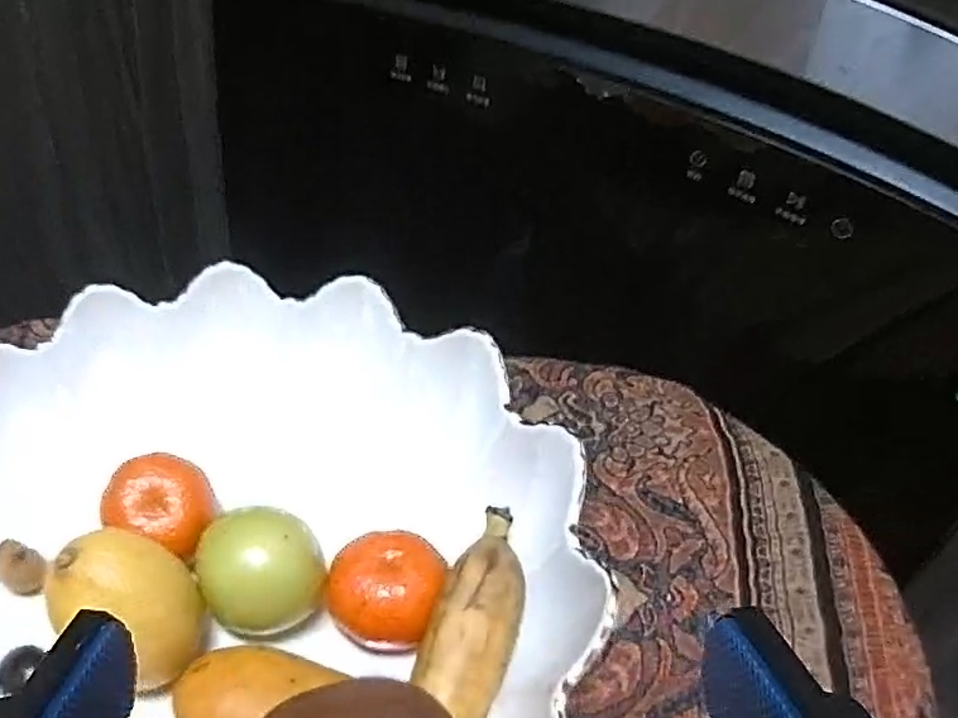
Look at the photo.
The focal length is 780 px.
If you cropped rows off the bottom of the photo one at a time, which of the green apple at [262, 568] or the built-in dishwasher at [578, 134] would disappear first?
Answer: The green apple
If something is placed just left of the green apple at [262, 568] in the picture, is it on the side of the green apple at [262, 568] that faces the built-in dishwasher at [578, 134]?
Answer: No
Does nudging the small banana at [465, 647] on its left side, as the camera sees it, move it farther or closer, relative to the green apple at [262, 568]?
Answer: Farther
